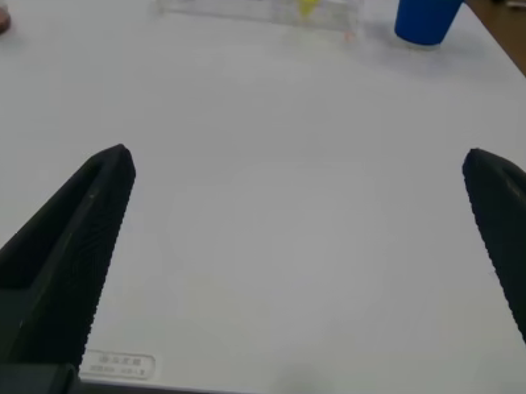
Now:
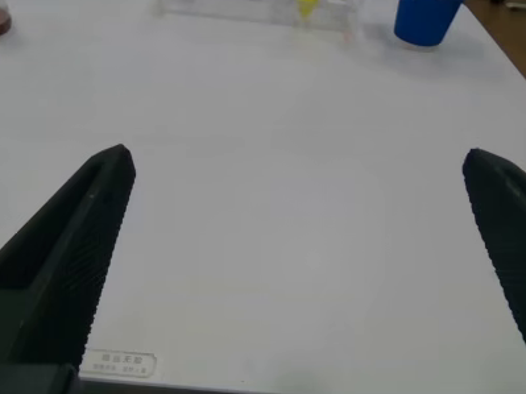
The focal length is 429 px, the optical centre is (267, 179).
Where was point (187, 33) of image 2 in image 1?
[187, 32]
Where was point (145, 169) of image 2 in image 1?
[145, 168]
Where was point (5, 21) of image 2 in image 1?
[5, 20]
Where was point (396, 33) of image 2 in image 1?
[396, 32]
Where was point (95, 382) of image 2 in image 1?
[93, 384]
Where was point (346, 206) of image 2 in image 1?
[346, 206]
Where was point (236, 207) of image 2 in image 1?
[236, 207]
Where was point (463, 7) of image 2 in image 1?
[464, 6]
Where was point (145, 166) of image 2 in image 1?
[145, 165]
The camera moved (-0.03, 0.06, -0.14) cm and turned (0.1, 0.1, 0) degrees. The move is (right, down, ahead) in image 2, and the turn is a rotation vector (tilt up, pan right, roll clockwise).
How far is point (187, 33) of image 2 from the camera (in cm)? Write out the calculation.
In image 1: (187, 32)
Lens distortion: small
Corrected for the turn = (187, 32) rotated by (-0.1, -0.1, 0) degrees = (186, 33)
Parallax in x = 186 - 187 = -1 px, too small to triangulate
Depth ≈ 48.0 cm
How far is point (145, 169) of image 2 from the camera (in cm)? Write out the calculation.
In image 1: (145, 168)
Lens distortion: small
Corrected for the turn = (145, 168) rotated by (-0.1, -0.1, 0) degrees = (144, 169)
Parallax in x = 144 - 145 = -1 px, too small to triangulate
Depth ≈ 31.8 cm
